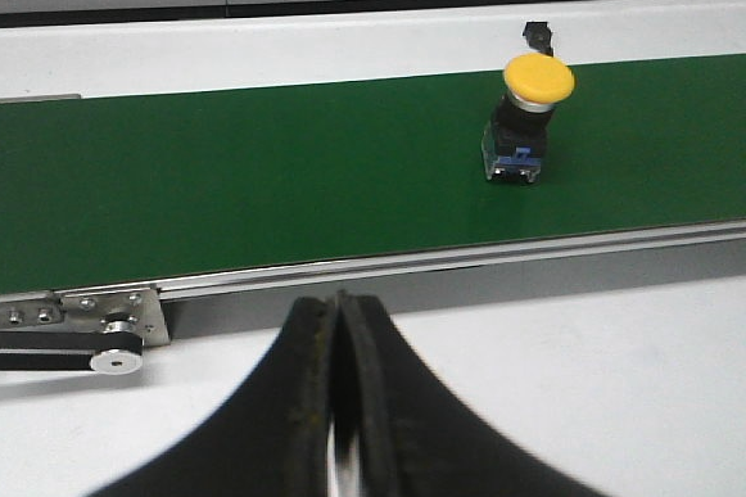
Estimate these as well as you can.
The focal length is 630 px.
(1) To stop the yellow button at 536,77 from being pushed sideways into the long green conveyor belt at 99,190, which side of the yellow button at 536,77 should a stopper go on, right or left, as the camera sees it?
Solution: left
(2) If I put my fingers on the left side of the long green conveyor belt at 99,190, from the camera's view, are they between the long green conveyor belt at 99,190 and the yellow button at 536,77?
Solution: no
